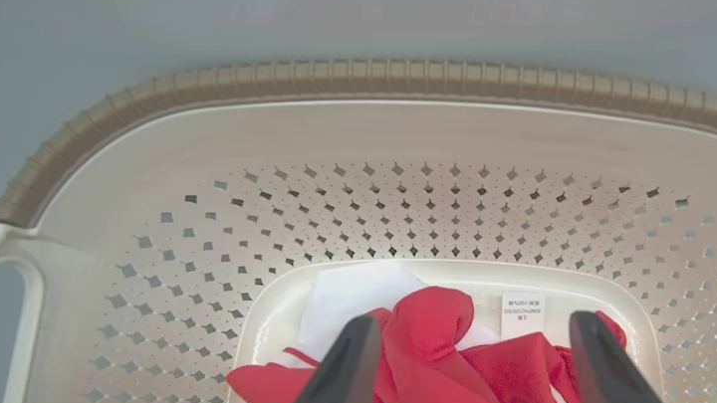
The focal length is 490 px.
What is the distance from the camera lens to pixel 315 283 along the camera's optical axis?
276 mm

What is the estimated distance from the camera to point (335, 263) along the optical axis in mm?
274

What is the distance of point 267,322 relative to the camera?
276 mm

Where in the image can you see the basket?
(448,82)

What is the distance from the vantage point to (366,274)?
27.2 centimetres

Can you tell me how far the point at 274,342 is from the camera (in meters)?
0.272

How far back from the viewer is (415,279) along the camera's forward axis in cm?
26.7

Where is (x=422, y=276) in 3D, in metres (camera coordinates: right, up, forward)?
(0.035, -0.042, 0.269)

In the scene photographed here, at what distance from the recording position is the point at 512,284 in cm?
25.7

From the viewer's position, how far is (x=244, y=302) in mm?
264
